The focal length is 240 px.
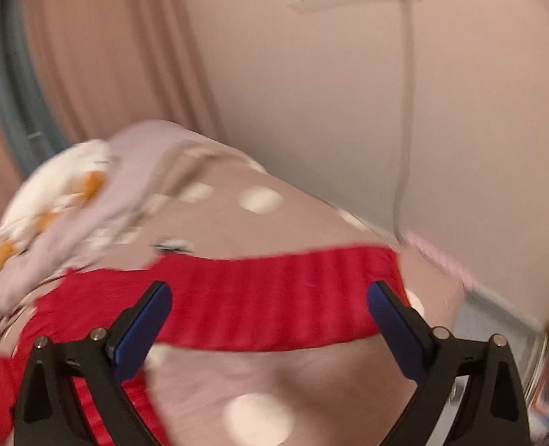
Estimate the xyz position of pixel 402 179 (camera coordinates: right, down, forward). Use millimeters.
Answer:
(381, -128, 636)

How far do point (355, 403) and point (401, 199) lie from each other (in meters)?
0.644

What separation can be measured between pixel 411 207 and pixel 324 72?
19.39 inches

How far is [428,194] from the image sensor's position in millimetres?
590

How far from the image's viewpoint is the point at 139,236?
469 mm

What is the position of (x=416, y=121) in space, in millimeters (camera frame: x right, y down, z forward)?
(361, -253, 491)

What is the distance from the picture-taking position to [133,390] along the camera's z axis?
208 mm

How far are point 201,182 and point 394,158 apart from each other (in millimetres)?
538

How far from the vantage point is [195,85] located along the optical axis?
1.166 m

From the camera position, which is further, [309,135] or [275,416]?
[309,135]

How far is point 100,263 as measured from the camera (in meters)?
0.434

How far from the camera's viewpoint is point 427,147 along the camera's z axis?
510 mm

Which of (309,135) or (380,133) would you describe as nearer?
(380,133)

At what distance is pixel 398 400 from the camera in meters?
0.170

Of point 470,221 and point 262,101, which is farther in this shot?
point 262,101

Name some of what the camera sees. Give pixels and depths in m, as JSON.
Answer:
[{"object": "wall", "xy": [350, 116], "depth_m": 0.648}]

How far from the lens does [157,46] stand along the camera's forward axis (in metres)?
0.927

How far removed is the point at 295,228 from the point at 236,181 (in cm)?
21.7
